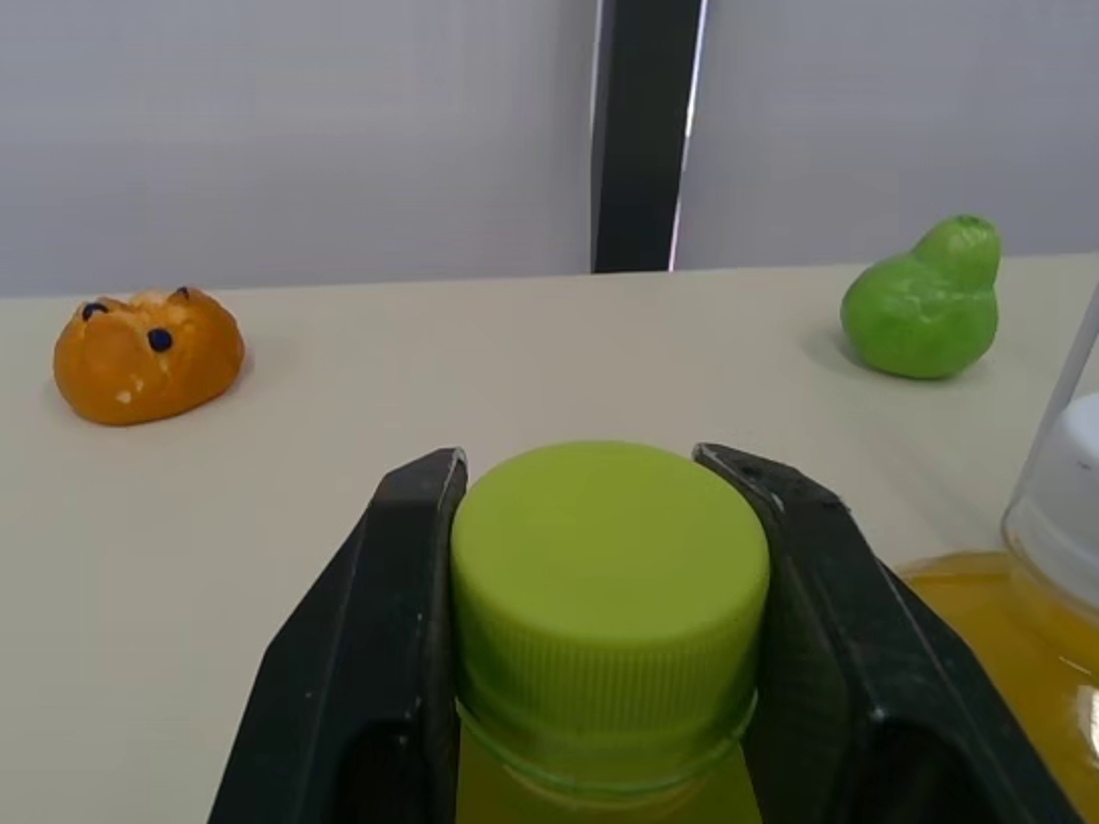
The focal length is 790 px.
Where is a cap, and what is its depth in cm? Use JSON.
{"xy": [613, 567], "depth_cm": 7.2}
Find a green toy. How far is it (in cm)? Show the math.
Position in the image: (921, 310)
Edge pixels: (903, 253), (971, 362)
Span in pixels = sqrt((971 - 903)^2 + (362 - 253)^2) = 128 px
Physical span ≈ 6.5 cm
Depth = focal length * physical span / span in pixels = 790 * 6.5 / 128 = 40.1 cm
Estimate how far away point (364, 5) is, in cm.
57.2
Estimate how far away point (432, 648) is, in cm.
6.3
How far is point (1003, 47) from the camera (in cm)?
63.9
